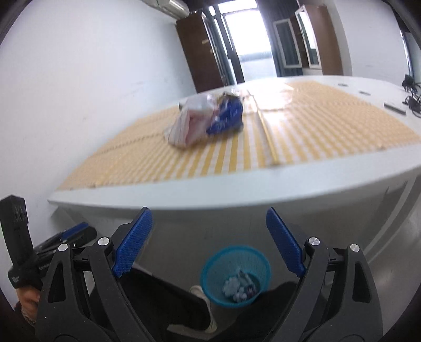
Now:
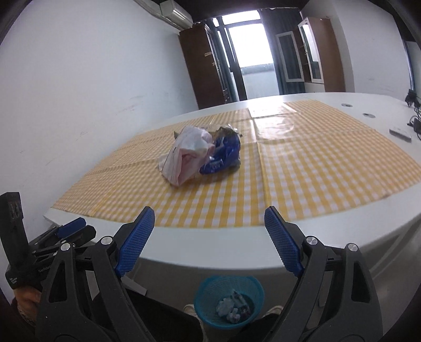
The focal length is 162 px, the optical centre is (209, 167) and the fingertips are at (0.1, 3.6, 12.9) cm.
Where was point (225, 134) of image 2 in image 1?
[229, 98]
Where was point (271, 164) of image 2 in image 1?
[273, 125]
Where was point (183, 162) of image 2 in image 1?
[190, 124]
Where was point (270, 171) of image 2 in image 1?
[272, 130]
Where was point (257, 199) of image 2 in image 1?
[263, 149]
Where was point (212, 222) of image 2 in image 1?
[221, 169]
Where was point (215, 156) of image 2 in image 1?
[220, 116]
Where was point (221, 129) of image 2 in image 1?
[224, 95]
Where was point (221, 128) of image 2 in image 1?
[224, 94]
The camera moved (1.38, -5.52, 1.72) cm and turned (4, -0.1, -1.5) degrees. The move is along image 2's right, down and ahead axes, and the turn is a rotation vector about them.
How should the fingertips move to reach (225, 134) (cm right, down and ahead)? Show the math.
Match in image 1: (229, 98)
Lens distortion: too large to triangulate
Depth by eye: about 29.7 cm
Right of the camera: about 3.0 cm
Down from the camera: about -6.2 cm
From the fingertips = (right, down, depth) - fingertips = (3.0, -6.2, 29.7) - (0.1, 3.6, 12.9) = (2.9, -9.8, 16.8) cm
Is that point where the fingertips would close? no
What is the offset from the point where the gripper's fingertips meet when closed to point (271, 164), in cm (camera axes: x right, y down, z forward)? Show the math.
Match in image 1: (273, 125)
Lens distortion: too large to triangulate
Depth by eye: about 29.7 cm
Right of the camera: about 12.0 cm
Down from the camera: about -0.6 cm
From the fingertips = (right, down, depth) - fingertips = (12.0, -0.6, 29.7) - (0.1, 3.6, 12.9) = (11.9, -4.2, 16.8) cm
Is that point where the fingertips would close? no
